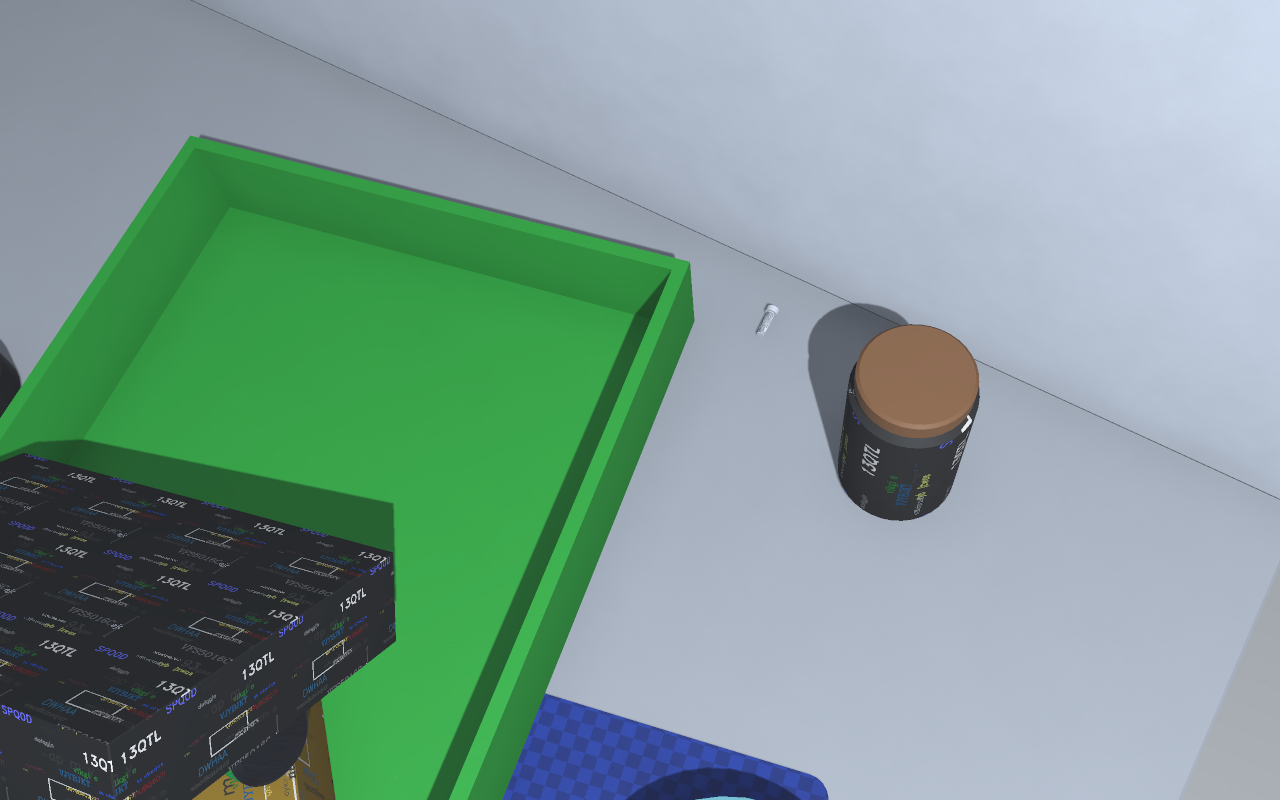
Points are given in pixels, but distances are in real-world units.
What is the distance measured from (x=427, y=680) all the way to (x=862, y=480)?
306 mm

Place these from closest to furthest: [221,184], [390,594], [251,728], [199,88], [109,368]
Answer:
[251,728] → [390,594] → [109,368] → [221,184] → [199,88]

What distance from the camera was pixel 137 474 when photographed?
0.89 metres

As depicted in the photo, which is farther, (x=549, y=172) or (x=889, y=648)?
(x=549, y=172)

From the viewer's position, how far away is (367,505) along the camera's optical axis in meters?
0.86

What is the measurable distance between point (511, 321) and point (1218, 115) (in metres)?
0.50

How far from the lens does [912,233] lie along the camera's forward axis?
0.81 m

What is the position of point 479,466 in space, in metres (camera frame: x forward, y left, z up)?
(0.866, 0.112, -0.046)

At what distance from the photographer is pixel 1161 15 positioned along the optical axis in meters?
0.57

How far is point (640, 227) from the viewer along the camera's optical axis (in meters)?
0.96

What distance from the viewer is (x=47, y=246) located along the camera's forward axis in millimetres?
997

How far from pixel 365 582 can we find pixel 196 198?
42.3 cm

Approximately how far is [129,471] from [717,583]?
42.6 centimetres

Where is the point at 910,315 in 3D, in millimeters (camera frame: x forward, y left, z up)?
(885, -192, 60)

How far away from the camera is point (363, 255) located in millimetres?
963

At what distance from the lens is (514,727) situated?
2.425 ft

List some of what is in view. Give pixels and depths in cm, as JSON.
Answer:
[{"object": "bolt", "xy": [767, 319], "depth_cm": 90.2}]

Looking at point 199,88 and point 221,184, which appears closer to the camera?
point 221,184
